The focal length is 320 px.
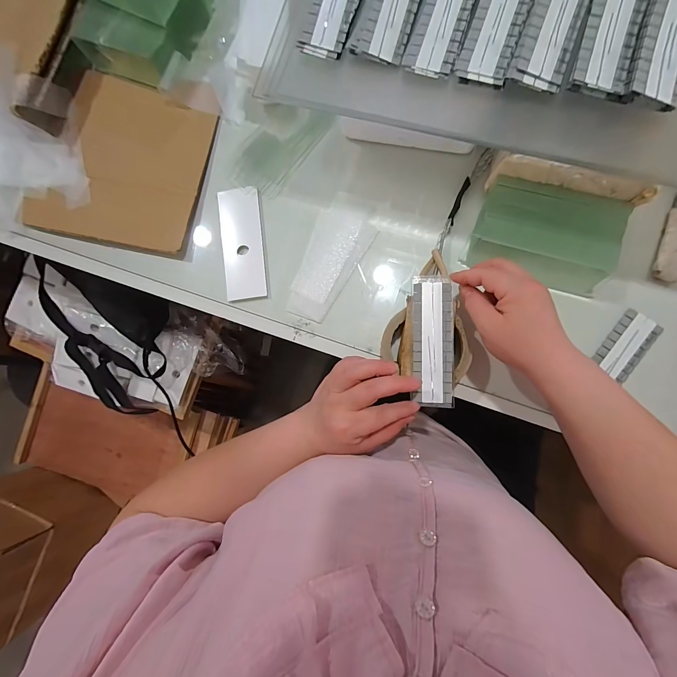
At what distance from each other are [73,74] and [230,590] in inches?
26.23

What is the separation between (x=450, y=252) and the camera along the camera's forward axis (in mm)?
386

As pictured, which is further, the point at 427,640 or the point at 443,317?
the point at 443,317

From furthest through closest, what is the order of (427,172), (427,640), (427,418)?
(427,418), (427,172), (427,640)

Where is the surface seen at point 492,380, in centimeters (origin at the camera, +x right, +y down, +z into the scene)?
(17.7, 4.8, 36.5)

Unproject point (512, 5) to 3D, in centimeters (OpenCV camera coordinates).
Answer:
(15.3, -29.3, 27.9)

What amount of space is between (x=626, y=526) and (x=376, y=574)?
213 millimetres

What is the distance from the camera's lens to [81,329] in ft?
1.965

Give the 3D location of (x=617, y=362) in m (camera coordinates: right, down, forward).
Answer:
(0.304, 0.027, 0.345)

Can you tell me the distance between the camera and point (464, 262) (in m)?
0.381

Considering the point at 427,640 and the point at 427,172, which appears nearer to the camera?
the point at 427,640

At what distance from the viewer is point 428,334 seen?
0.336 m

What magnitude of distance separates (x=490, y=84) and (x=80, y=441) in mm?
1185

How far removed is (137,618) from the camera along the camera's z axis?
0.653ft

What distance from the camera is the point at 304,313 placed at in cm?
39.8

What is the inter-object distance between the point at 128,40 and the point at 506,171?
0.497 m

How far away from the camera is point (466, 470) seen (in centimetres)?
36.8

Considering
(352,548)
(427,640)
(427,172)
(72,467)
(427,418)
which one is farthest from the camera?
(72,467)

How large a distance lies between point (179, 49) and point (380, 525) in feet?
2.070

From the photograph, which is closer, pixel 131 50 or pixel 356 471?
pixel 356 471

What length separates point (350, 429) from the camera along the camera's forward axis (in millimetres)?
301

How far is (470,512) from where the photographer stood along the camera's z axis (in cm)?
26.0

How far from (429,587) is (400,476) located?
0.278 feet
